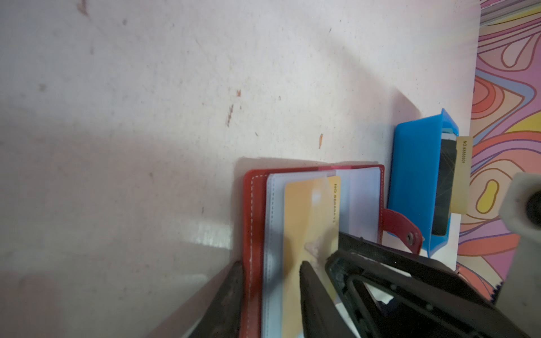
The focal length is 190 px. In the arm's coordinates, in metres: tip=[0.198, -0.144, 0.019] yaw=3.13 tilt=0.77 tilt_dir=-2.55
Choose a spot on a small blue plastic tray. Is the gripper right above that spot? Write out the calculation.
Small blue plastic tray: pixel (416, 176)
Going straight down, the gripper lands at: (266, 272)
Gap right in the picture ≈ 0.171 m
Gap up in the picture ≈ 0.035 m
Picture right, in the arm's axes = (cos(yaw), sin(yaw)) = (cos(3.13), sin(3.13)) = (-1.000, 0.012)
Picture up, in the arm's axes = (-sin(yaw), cos(yaw)) = (-0.012, -1.000)
Move = gap right × picture right + gap up × picture up = 0.171 × (-1.000, 0.012) + 0.035 × (-0.012, -1.000) = (-0.171, -0.033) m
Goal = tip + move = (0.198, -0.144) + (-0.171, -0.033) = (0.027, -0.177) m
Length of the move = √((-0.171)² + (-0.033)²) = 0.174 m
Lined up (within 0.02 m)? 0.174 ≥ 0.02, so no
